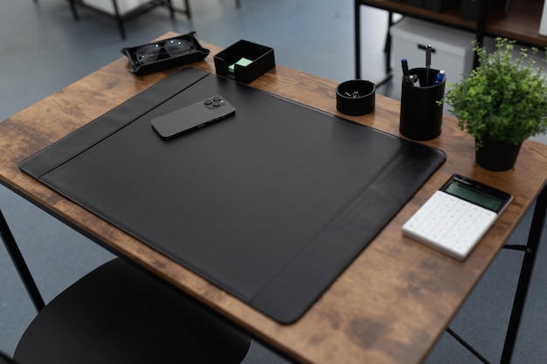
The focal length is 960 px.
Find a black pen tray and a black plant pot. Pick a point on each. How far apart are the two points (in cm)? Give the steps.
Black pen tray: at (166, 58), depth ≈ 178.5 cm
Black plant pot: at (497, 154), depth ≈ 142.2 cm
Difference in the image plane ≈ 56.4 cm
Depth difference = 178.5 − 142.2 = 36.3 cm
Total distance = √(difference in the image plane² + depth difference²) = √(56.4² + 36.3²) = 67.1 cm
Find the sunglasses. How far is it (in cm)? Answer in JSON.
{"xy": [162, 51], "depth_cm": 178.9}
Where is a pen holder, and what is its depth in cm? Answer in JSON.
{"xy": [421, 106], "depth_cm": 147.2}
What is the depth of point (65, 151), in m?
1.59
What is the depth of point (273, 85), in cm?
169.2
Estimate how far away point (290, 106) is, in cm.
162.7
